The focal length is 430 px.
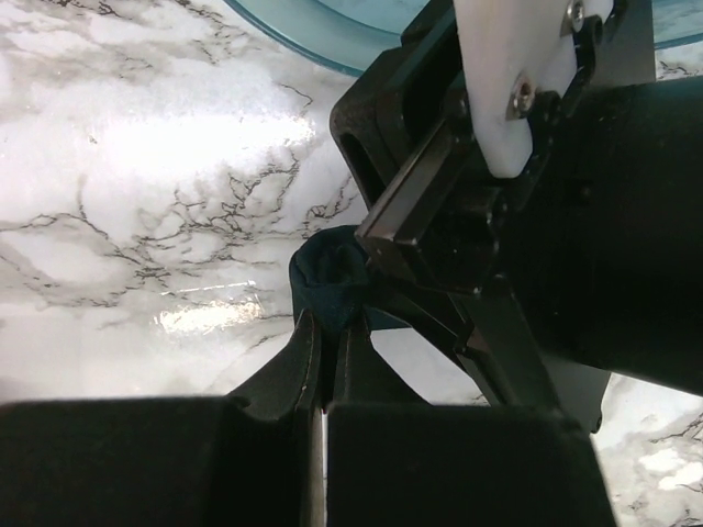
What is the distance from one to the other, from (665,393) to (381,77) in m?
0.25

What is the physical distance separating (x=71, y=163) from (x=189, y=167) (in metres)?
0.05

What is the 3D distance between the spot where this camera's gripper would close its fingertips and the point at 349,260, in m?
0.03

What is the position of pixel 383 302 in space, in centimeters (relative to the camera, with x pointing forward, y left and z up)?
(16.1, -1.1, -1.3)

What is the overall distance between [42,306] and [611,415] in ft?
0.94

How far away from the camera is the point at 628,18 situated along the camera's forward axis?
0.08 meters

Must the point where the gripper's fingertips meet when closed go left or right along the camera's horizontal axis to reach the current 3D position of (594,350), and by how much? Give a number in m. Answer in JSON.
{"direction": "right", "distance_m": 0.048}

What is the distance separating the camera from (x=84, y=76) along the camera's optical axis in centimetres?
17.3

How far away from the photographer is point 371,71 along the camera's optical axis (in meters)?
0.08

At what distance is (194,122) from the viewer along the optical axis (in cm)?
18.0

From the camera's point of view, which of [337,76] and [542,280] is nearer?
[542,280]

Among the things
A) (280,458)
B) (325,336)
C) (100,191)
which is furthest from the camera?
(100,191)

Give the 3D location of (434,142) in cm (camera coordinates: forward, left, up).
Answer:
(6.1, -1.1, 1.8)

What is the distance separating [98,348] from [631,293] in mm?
213

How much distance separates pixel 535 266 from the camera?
0.200 feet

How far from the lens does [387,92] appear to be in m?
0.06

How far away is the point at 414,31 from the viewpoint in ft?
0.27

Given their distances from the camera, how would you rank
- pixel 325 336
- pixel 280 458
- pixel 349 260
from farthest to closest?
pixel 349 260 > pixel 325 336 > pixel 280 458

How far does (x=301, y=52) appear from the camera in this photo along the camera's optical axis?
17.5cm

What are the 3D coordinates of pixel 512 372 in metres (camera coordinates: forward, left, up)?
(0.081, -0.030, -0.020)

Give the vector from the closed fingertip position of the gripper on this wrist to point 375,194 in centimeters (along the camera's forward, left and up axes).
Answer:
(-6.4, -1.0, 3.3)

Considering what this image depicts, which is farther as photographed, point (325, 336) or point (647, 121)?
point (325, 336)

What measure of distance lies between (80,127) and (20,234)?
0.05 meters

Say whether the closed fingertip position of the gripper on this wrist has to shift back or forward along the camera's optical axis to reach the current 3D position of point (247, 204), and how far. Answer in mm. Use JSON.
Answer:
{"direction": "forward", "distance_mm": 40}

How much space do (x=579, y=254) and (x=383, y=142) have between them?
1.38 inches

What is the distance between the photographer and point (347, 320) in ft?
0.43
